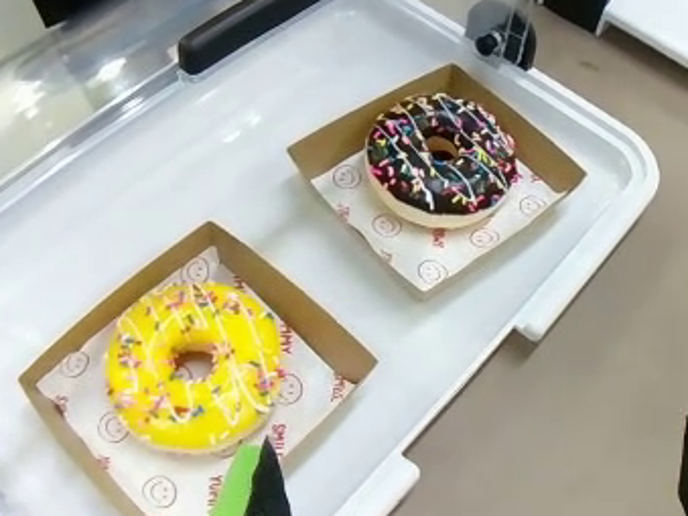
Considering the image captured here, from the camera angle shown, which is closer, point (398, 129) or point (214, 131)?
point (398, 129)

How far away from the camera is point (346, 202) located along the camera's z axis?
1.495 ft

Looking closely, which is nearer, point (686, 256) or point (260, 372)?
point (260, 372)

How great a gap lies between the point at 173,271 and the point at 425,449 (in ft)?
0.55

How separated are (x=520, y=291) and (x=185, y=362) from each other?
19.5 centimetres

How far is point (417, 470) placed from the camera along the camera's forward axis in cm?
35.1

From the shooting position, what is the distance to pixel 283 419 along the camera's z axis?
38.1 cm

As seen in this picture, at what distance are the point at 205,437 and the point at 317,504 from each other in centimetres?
6.4

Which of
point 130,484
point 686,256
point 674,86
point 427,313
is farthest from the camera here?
point 674,86

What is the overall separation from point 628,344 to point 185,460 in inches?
10.37

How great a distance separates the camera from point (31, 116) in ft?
0.84

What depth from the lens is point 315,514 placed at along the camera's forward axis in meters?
0.35

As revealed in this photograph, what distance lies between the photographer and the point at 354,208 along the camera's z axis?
453 millimetres

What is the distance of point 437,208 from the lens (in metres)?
0.43

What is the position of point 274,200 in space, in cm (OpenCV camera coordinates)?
(-4.4, -3.6, 46.2)

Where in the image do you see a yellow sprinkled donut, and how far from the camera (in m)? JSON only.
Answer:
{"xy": [193, 366], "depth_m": 0.381}

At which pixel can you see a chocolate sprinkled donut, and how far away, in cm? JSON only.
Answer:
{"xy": [441, 153], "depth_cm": 44.5}

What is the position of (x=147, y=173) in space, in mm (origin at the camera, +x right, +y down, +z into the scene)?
(-131, -54, 473)

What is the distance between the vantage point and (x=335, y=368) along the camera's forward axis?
1.297 ft
